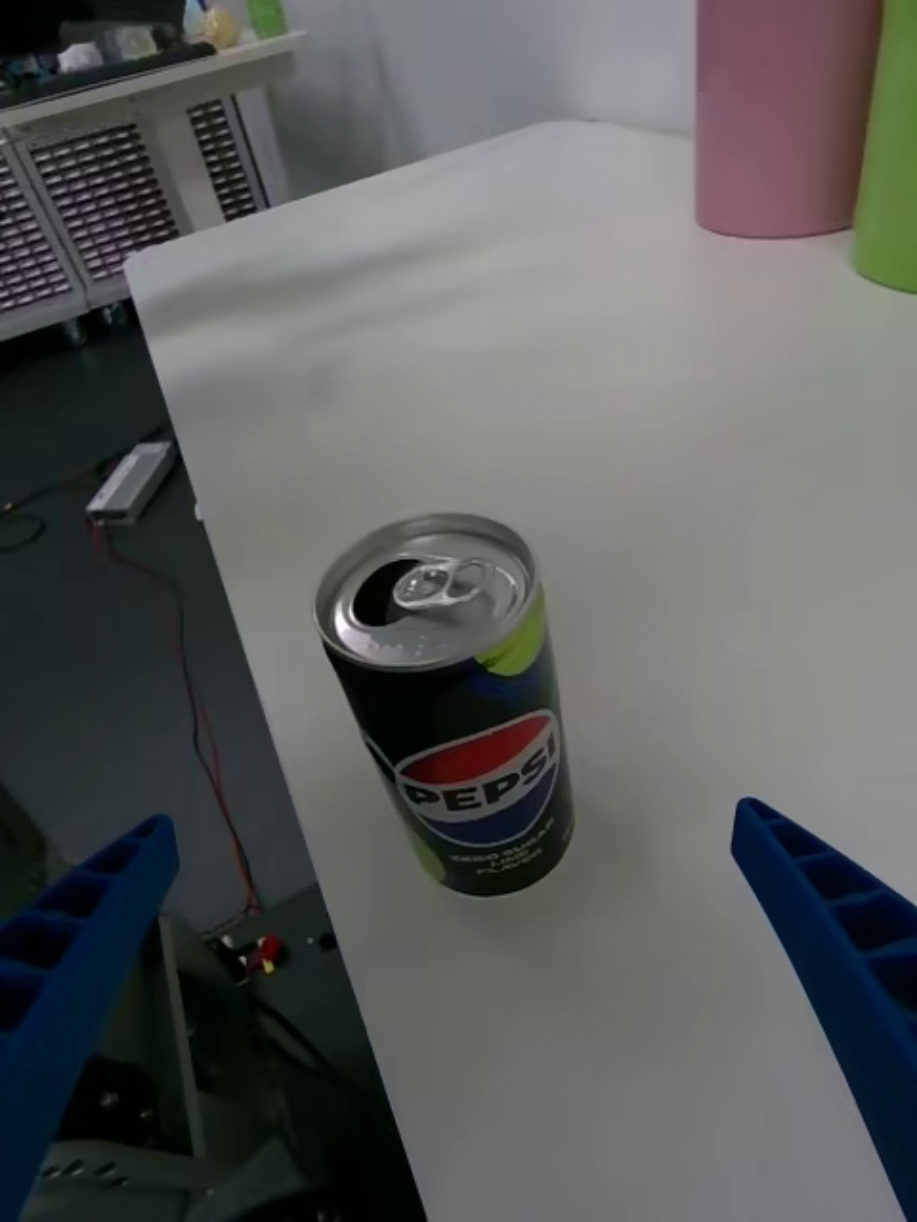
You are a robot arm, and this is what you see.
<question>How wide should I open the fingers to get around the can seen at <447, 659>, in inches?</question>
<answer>roughly 1.9 inches</answer>
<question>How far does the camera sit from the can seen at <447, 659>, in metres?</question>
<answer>roughly 0.156 metres</answer>
